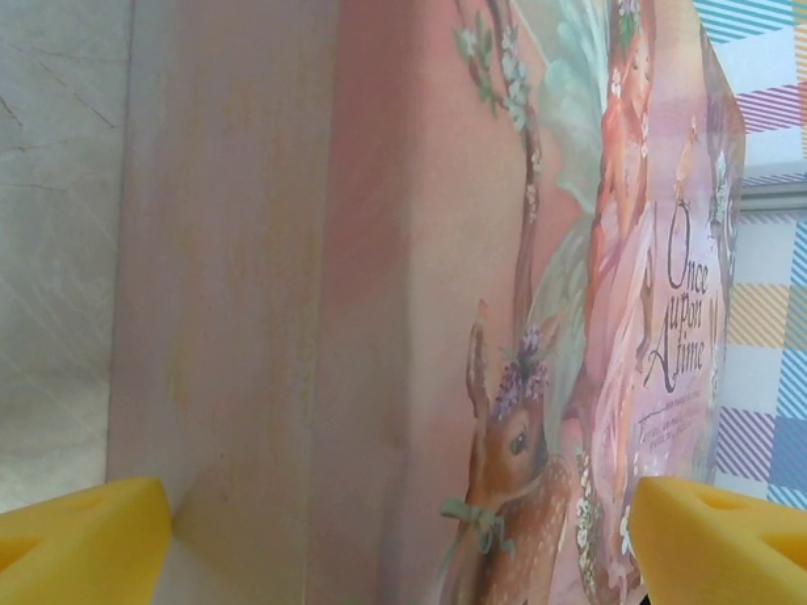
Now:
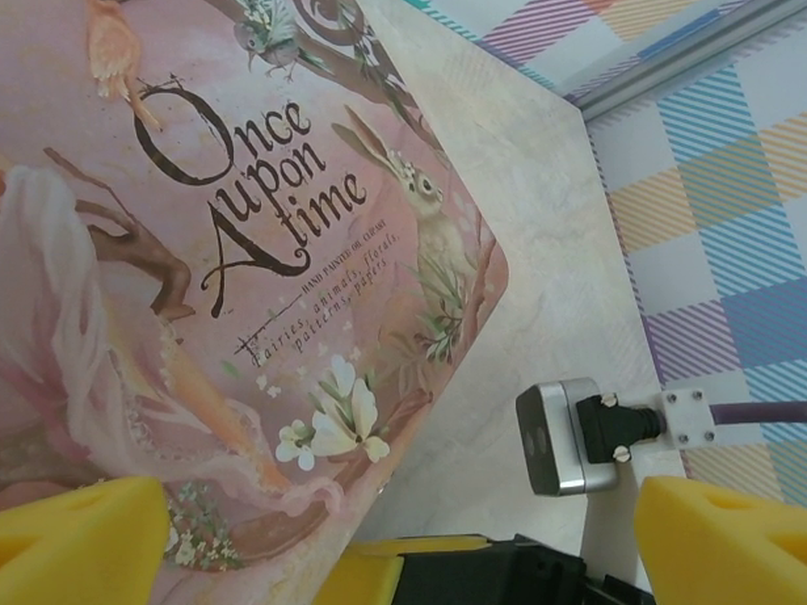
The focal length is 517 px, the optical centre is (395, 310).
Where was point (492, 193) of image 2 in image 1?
hidden
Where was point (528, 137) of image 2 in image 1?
hidden
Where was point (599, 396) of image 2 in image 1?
moved
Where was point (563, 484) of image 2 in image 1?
hidden
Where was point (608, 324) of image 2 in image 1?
hidden
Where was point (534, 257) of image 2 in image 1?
hidden
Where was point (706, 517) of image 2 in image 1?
on the gripper
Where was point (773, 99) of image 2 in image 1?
out of view
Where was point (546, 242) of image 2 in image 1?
hidden
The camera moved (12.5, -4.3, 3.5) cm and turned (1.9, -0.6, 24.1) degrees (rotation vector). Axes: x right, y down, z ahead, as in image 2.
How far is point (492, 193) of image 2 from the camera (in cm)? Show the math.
Same point in image 1: hidden, so can't triangulate
Depth by eye ~ 43.1 cm
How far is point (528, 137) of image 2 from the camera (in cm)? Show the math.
Same point in image 1: hidden, so can't triangulate
Depth by eye ~ 51.5 cm
